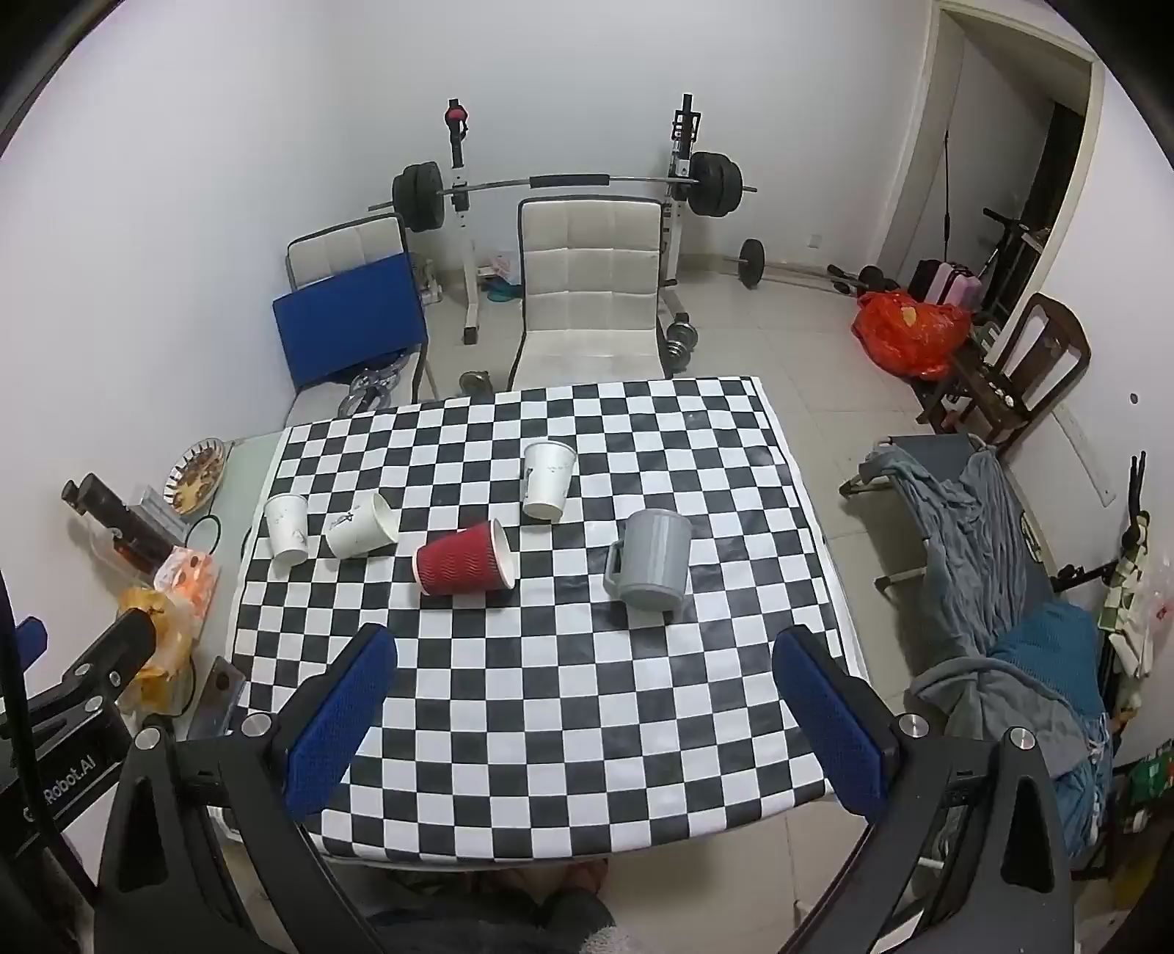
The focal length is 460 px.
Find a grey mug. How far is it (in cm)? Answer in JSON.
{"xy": [646, 571], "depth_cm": 50.0}
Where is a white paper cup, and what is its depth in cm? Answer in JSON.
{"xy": [548, 465], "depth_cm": 59.2}
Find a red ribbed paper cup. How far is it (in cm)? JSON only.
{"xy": [467, 561], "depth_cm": 50.3}
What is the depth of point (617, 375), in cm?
121.0
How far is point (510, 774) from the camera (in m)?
0.437
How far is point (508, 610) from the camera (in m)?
0.548
